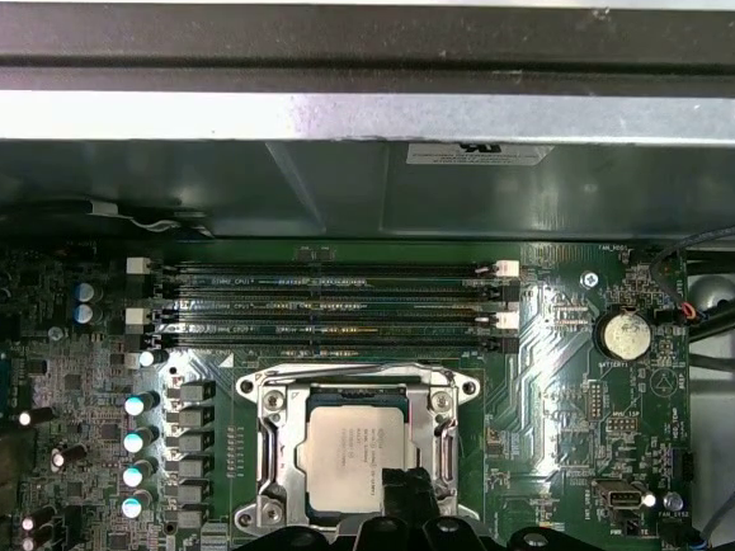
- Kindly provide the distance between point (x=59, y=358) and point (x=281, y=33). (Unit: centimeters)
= 20.2
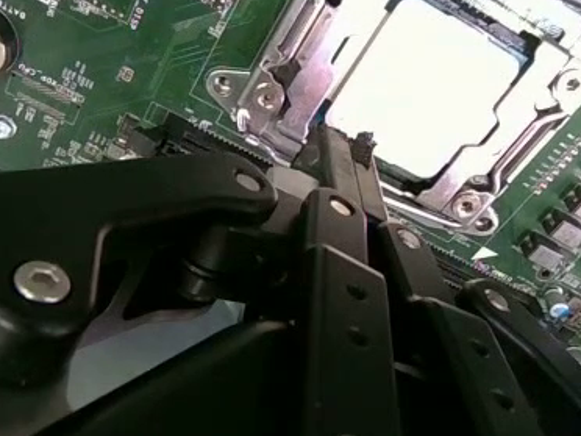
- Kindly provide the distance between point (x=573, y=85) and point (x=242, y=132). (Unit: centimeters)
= 9.3
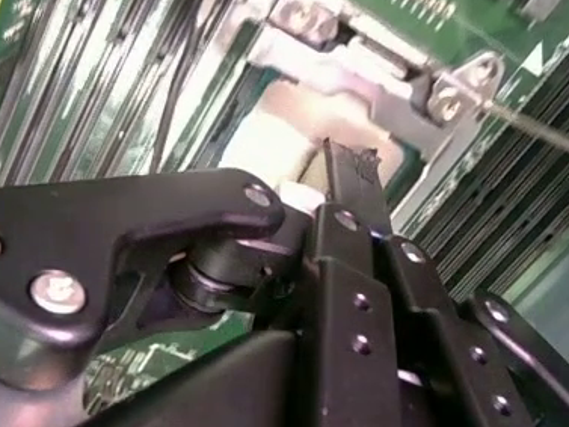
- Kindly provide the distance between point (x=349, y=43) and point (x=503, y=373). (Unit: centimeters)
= 9.1
